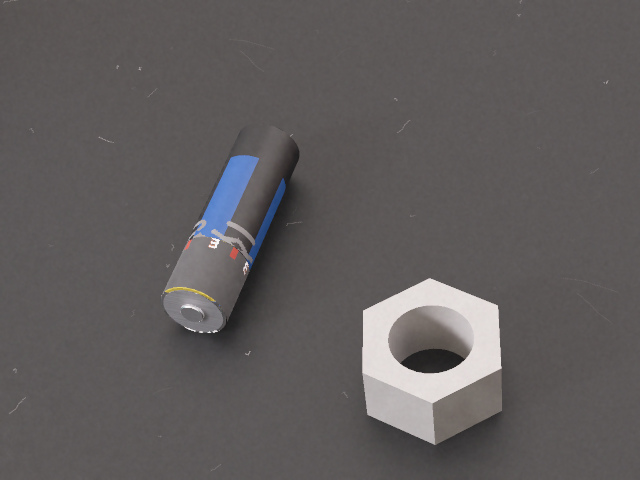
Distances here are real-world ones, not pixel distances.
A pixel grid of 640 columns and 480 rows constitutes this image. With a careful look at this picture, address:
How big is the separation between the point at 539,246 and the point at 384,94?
0.09 meters

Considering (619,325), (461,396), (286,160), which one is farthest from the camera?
(286,160)

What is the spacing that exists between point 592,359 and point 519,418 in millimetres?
30

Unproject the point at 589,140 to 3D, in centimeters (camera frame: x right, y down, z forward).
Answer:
(8.7, -3.2, 55.8)

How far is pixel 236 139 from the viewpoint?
550mm

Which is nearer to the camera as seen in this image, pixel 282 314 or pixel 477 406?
pixel 477 406

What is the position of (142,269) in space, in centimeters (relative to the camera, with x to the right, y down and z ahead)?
(-5.5, 0.9, 53.9)

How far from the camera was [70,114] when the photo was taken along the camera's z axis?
0.59 metres

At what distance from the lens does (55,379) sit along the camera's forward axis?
51.4cm

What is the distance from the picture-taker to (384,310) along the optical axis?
19.43 inches

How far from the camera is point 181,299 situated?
51.0 centimetres

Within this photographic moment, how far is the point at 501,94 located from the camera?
57.6 cm

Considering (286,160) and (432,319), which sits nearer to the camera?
(432,319)

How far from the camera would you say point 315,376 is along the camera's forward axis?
506mm

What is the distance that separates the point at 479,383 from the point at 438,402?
0.043 feet

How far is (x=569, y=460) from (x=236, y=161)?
141 millimetres

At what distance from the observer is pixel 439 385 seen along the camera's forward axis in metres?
0.47
